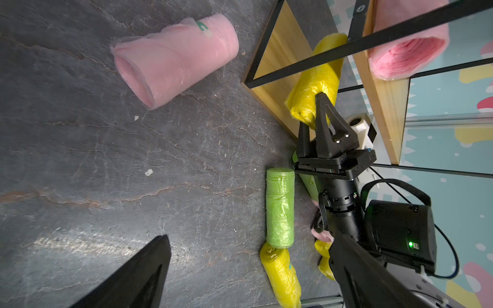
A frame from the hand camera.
In the eye-in-hand camera, the up/down gap between the gripper's aim and the yellow roll at <318, 77> is 6 centimeters up.
In the eye-in-hand camera, the up/down gap between the gripper's aim and the pink roll at <173, 58> is 9 centimeters up.
The forward offset of the yellow roll at <318, 77> from the gripper's fingertips along the tool axis is 18 centimeters.
For the fingertips to be even with the green roll at <280, 208>, the arm must advance 17 centimeters.
Measured against the claw, the yellow roll at <318, 77> lies right.
The horizontal offset in the image from the tool tip to the pink roll at <173, 58> is 7 centimeters to the left.
Measured along the approach axis, the fingertips are short of the pink roll at <173, 58> by 13 centimeters.
